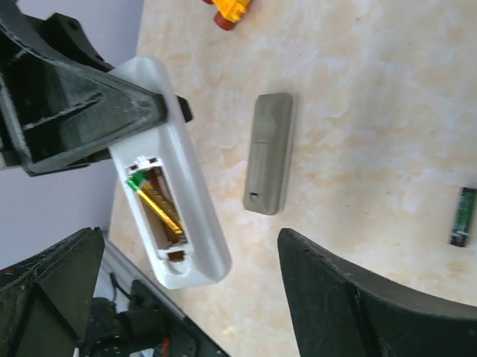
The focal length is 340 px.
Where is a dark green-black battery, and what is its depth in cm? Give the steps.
Pixel: (459, 239)
Opposite edges: (457, 246), (470, 188)
Size in the image = sqrt((470 - 457)^2 + (246 - 188)^2) = 59 px
Actual size ≈ 4.3 cm
Distance from the camera = focal length * actual size / size in the image = 340 * 4.3 / 59 = 24.8 cm
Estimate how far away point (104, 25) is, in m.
0.665
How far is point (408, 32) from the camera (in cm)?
27.3
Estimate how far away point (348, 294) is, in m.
0.082
